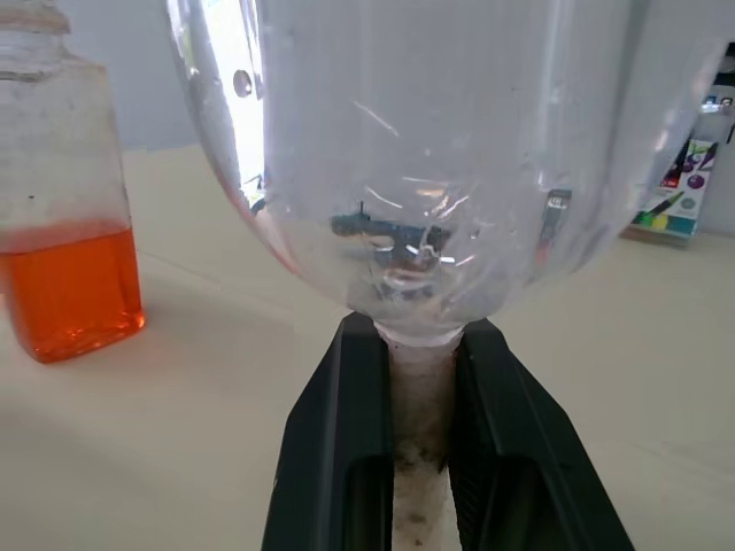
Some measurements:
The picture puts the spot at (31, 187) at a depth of 19.7 cm.
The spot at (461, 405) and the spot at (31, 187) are 21.4 cm apart.
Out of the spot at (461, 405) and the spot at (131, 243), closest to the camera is the spot at (461, 405).
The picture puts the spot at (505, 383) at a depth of 6.7 cm.
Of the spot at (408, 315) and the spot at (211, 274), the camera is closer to the spot at (408, 315).
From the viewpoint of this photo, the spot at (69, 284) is 21.8 cm away.
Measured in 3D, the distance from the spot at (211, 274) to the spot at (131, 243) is 7.5 cm.
